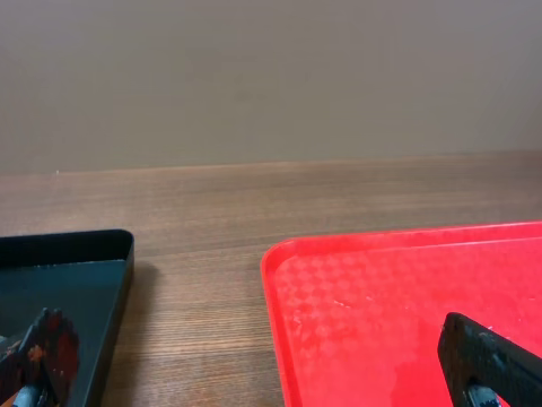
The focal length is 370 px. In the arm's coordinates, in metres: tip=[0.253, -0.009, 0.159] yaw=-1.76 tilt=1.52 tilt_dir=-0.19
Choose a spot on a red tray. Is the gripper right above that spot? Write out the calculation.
Red tray: pixel (364, 289)
Spot straight below the gripper: below the image
Error right in the image: about 0.100 m
Error up in the image: about 0.198 m
Image right, in the arm's axes = (cos(yaw), sin(yaw)) = (cos(-1.76), sin(-1.76)) = (-0.188, -0.982)
Image up, in the arm's axes = (-sin(yaw), cos(yaw)) = (0.982, -0.188)
Move = error right * image right + error up * image up = 0.100 * (-0.188, -0.982) + 0.198 * (0.982, -0.188) = (0.176, -0.135) m
Goal = tip + move = (0.253, -0.009) + (0.176, -0.135) = (0.429, -0.144) m
Length of the move = sqrt(0.176^2 + (-0.135)^2) = 0.222 m
Lined up (within 0.02 m)? 0.222 >= 0.02, so no
